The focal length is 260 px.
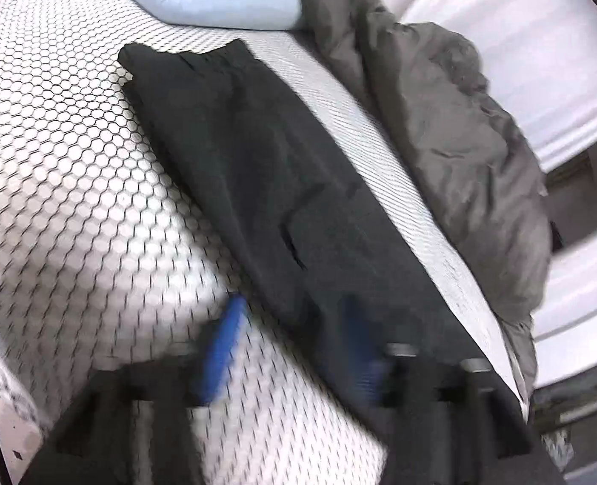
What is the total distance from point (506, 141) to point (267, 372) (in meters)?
0.88

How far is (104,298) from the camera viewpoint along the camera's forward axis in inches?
4.63

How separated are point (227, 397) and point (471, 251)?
0.63 meters

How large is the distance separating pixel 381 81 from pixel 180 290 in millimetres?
548

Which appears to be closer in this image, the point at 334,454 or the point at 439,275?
the point at 334,454

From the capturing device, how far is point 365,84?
484mm

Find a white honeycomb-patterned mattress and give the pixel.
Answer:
[67,186]

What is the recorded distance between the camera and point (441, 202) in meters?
0.52

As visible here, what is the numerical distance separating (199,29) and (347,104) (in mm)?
309

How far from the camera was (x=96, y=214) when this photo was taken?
12.8cm

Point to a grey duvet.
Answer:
[449, 143]

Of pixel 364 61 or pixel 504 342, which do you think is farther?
pixel 504 342

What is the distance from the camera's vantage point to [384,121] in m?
0.51

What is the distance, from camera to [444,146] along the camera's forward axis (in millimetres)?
492

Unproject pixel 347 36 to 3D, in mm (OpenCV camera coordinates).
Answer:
(109, -444, 430)

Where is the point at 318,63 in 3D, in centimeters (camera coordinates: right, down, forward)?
(4.5, -37.6, 45.7)

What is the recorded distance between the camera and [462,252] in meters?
0.57

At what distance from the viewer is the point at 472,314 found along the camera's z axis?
0.55 m

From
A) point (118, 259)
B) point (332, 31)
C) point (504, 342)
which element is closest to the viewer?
point (118, 259)
